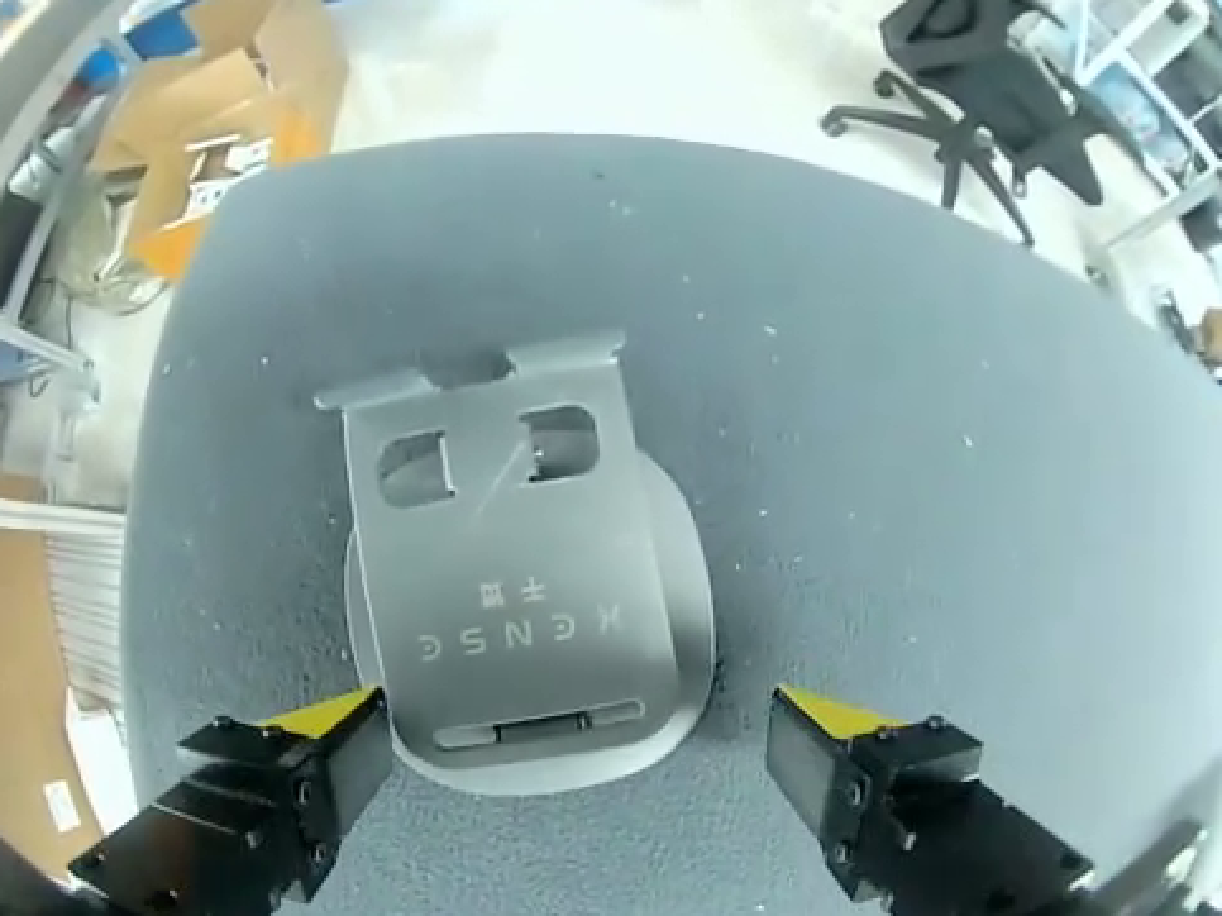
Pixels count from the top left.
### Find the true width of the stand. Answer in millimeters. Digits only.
86

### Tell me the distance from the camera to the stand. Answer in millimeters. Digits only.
103

